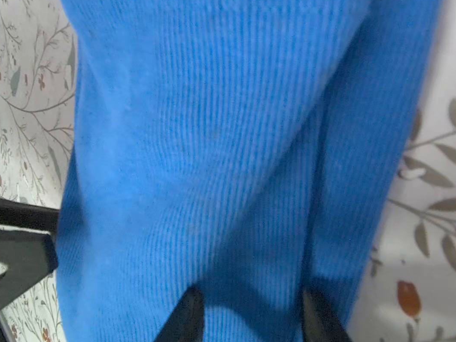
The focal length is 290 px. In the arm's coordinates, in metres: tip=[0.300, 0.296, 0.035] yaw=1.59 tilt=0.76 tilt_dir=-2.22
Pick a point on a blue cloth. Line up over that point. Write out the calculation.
Blue cloth: pixel (251, 15)
Spot straight below the gripper: (255, 302)
Offset right in the image ≈ 0.012 m
Offset up in the image ≈ 0.081 m
Image right, in the arm's axes = (cos(yaw), sin(yaw)) = (cos(1.59), sin(1.59)) = (-0.019, 1.000)
Image up, in the arm's axes = (-sin(yaw), cos(yaw)) = (-1.000, -0.019)
Move = offset right · image right + offset up · image up = 0.012 · (-0.019, 1.000) + 0.081 · (-1.000, -0.019) = (-0.081, 0.010) m
New position = tip + move = (0.300, 0.296) + (-0.081, 0.010) = (0.219, 0.306) m
Distance to move = √((-0.081)² + 0.010²) = 0.082 m
Lined up already (within 0.02 m)? 0.082 ≥ 0.02, so no
